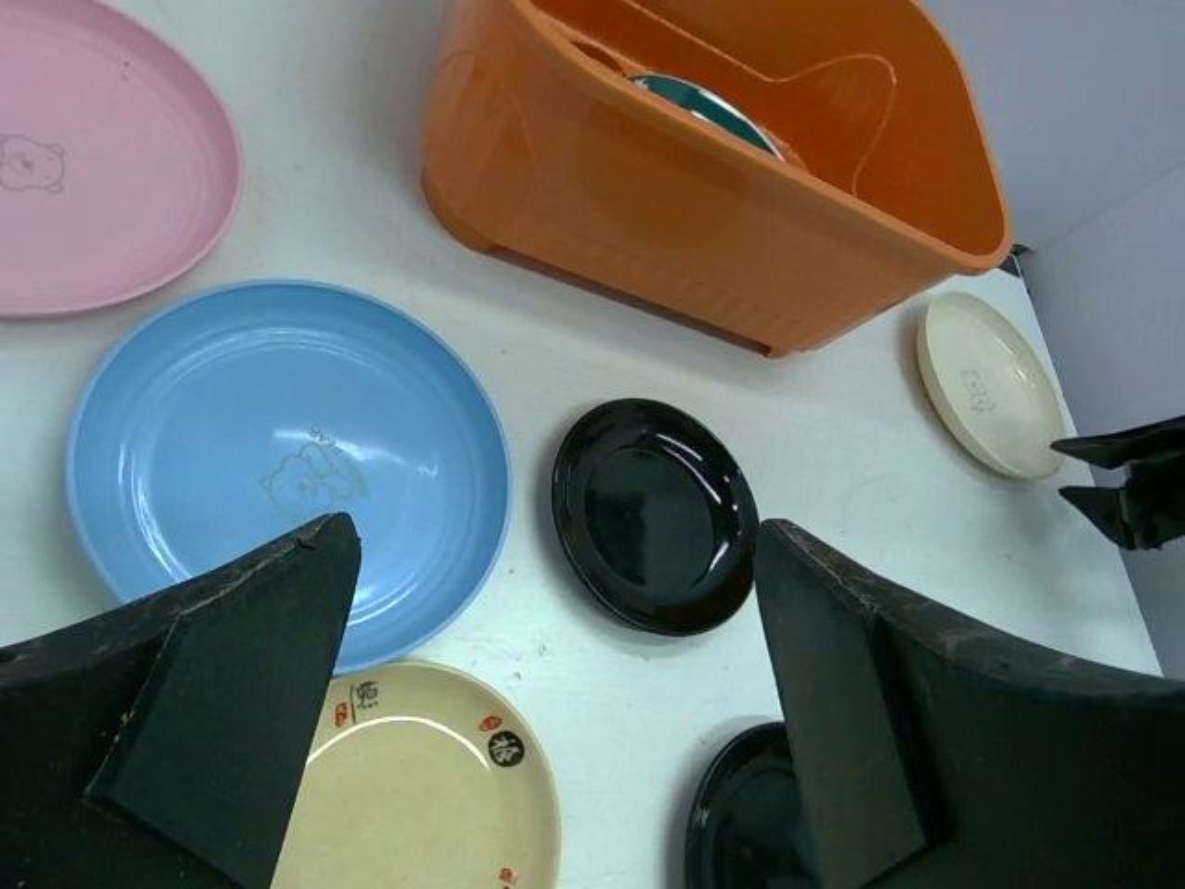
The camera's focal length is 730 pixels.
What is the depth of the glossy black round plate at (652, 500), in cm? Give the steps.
Real size ≈ 14.7 cm
Opposite edges: (587, 414), (723, 619)
Size in the image = √((723 − 587)² + (619 − 414)²) = 246 px
Depth = focal length × real size ÷ size in the image = 730 × 14.7 ÷ 246 = 43.6 cm
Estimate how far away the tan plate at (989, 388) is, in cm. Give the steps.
Real size ≈ 19.7 cm
Opposite edges: (932, 301), (1047, 474)
Size in the image = √((1047 − 932)² + (474 − 301)²) = 208 px
Depth = focal length × real size ÷ size in the image = 730 × 19.7 ÷ 208 = 69.1 cm
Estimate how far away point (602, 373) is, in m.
0.48
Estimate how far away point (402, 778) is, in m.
0.33
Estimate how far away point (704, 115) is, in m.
0.57
